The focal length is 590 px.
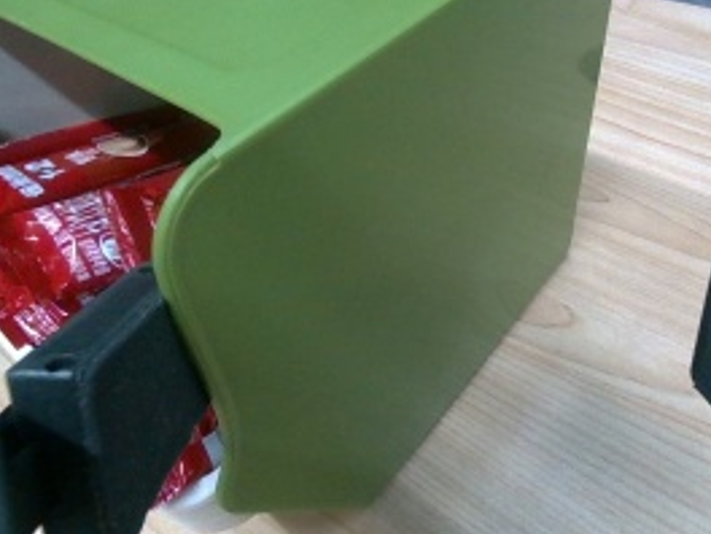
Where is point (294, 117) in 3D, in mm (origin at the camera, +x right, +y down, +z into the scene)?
(-8, -20, 79)

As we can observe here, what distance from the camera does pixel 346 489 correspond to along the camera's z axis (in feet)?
0.48

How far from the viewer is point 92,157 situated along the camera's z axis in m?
0.17

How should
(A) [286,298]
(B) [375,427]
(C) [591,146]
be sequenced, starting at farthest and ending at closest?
(C) [591,146]
(B) [375,427]
(A) [286,298]

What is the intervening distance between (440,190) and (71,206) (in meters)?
0.10

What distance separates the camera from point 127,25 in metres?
0.11

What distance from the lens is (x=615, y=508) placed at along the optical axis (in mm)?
158

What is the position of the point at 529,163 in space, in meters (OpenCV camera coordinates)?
(0.046, -0.027, 0.151)

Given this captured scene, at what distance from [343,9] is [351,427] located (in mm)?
87

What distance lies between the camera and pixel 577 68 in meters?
0.15

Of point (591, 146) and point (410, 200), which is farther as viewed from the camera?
point (591, 146)

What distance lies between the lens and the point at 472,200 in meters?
0.13

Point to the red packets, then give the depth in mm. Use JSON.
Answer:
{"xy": [55, 222], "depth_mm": 148}

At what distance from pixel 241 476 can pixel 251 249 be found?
0.05m

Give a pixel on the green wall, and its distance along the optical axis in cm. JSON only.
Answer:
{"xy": [394, 244], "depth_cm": 11.4}

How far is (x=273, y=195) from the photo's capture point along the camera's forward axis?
0.270 ft

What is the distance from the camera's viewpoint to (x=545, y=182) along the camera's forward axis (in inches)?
6.54

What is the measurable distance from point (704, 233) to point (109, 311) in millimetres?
221

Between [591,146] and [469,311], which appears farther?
[591,146]
